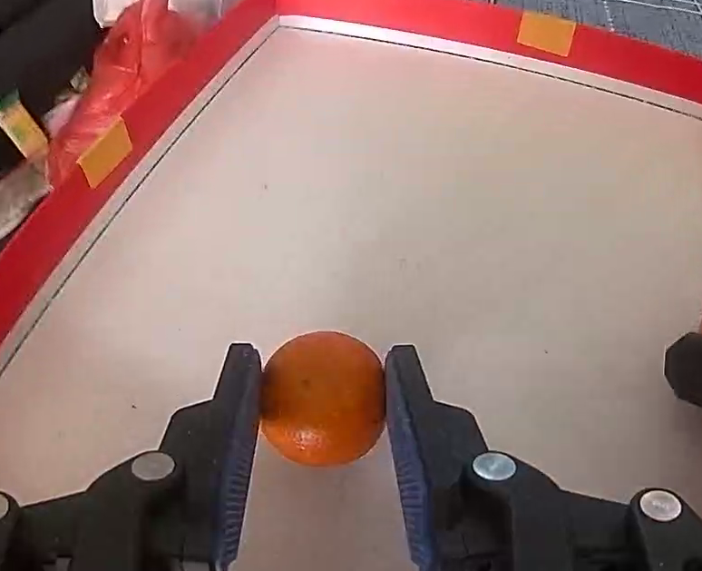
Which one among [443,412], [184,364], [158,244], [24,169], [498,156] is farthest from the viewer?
[24,169]

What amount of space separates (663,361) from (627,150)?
94 mm

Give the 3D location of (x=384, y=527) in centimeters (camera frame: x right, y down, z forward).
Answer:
(0.8, 5.9, 12.7)

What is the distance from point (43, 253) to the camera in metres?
0.16

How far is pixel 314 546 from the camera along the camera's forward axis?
0.12m

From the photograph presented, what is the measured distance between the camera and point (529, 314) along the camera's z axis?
0.526 ft

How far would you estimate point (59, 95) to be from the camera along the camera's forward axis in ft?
2.60

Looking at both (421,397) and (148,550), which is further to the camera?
(421,397)

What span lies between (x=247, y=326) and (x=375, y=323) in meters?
0.04

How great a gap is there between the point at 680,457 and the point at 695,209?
9.9 centimetres

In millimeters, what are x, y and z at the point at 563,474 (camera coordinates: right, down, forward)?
(55, 50, 133)

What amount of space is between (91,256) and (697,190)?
0.23 meters

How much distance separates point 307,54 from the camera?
0.787ft

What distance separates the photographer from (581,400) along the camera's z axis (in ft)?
0.47

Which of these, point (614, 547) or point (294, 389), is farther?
point (294, 389)

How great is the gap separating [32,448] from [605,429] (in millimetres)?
158

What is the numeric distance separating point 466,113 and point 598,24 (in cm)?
13.1

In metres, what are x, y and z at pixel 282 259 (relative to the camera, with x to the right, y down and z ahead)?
(-0.021, -0.008, 0.174)

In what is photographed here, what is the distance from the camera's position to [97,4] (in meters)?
0.76

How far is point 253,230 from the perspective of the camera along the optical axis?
181 mm

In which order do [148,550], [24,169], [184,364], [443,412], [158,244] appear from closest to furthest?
[148,550], [443,412], [184,364], [158,244], [24,169]

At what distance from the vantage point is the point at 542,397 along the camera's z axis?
14.5 cm

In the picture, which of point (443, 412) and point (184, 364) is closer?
point (443, 412)
